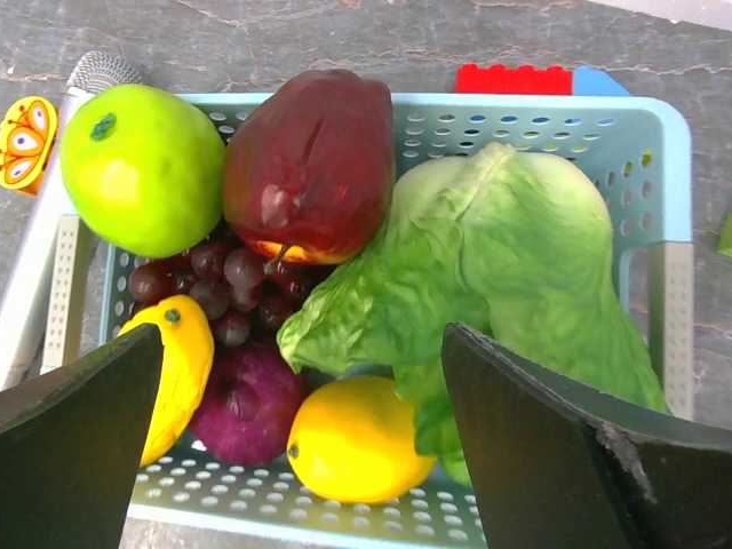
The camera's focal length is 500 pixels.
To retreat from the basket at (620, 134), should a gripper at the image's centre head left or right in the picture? left
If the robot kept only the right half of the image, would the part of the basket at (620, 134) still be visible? yes
